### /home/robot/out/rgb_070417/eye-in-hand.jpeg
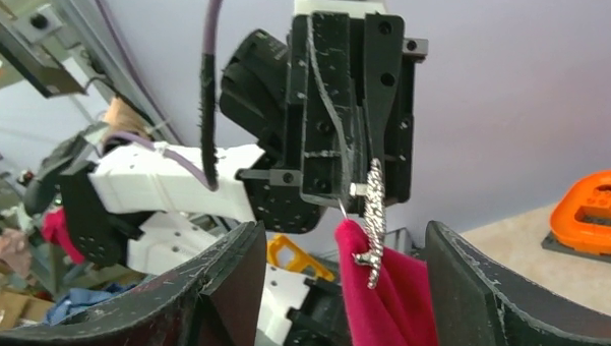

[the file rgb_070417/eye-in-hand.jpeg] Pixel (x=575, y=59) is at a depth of 0.567 meters.
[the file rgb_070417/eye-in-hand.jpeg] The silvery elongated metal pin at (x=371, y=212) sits 0.158 meters from the camera.
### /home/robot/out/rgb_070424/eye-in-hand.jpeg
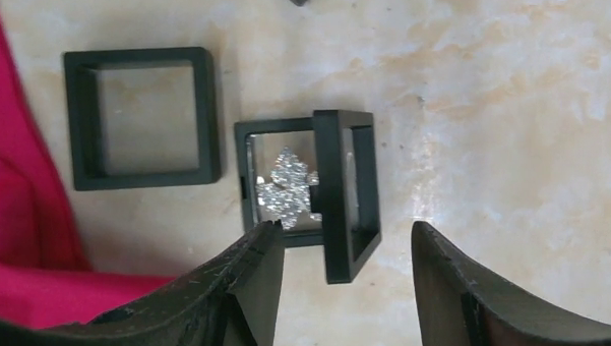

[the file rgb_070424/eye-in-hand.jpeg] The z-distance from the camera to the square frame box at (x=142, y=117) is 0.246 meters.
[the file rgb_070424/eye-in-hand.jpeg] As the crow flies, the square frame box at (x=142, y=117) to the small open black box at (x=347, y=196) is 0.133 meters.
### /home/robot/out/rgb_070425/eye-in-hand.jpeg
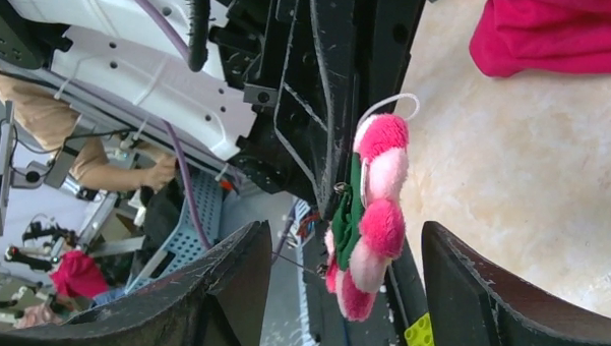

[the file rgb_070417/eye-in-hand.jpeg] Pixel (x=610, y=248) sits 0.469 meters from the camera.
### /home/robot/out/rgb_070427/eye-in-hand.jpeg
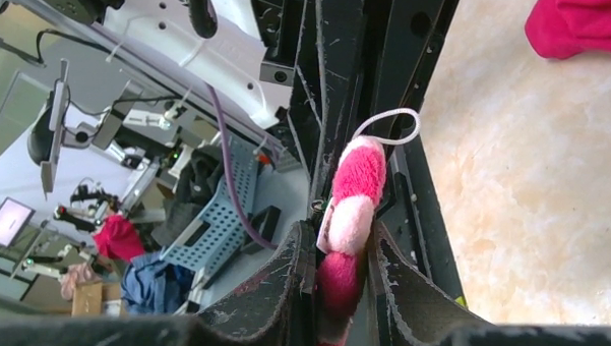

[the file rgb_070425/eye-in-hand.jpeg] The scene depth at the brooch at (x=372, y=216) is 0.124 meters.
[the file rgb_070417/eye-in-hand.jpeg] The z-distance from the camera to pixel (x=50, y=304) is 1.360 meters.
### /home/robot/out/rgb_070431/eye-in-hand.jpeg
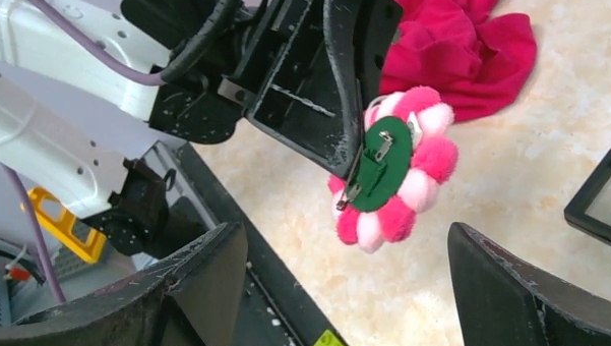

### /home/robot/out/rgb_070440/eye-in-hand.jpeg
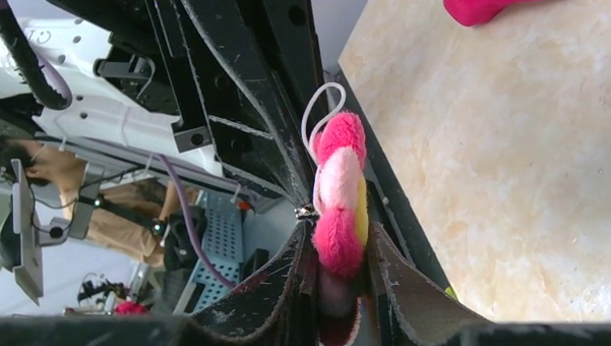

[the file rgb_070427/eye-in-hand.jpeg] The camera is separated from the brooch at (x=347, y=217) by 0.111 meters.
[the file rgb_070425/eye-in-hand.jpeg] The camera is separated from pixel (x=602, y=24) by 0.304 meters.
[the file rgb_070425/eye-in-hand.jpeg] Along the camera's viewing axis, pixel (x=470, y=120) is 0.425 meters out.
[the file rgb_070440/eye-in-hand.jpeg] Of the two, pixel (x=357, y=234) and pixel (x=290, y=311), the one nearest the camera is pixel (x=290, y=311).
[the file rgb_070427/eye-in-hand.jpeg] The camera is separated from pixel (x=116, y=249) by 2.770 meters.
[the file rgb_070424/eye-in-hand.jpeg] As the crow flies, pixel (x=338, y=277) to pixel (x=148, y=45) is 0.161 meters.
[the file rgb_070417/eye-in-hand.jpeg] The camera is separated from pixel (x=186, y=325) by 0.082 meters.
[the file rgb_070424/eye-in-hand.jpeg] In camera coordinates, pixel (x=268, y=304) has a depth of 0.115 meters.
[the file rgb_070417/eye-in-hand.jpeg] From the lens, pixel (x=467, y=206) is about 0.721 meters away.
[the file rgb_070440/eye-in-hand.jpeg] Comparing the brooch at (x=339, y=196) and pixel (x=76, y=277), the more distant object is pixel (x=76, y=277).
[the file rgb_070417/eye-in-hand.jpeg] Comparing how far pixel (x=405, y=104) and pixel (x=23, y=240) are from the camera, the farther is pixel (x=23, y=240).
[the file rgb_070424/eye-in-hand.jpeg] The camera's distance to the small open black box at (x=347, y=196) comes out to 0.172 meters.
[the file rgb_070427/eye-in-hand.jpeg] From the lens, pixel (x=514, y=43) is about 0.451 meters away.
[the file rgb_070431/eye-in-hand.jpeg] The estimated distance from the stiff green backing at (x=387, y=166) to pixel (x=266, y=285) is 0.373 meters.
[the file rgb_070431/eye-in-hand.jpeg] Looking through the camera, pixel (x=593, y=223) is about 0.304 meters away.
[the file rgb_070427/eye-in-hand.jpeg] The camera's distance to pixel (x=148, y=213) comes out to 3.269 meters.
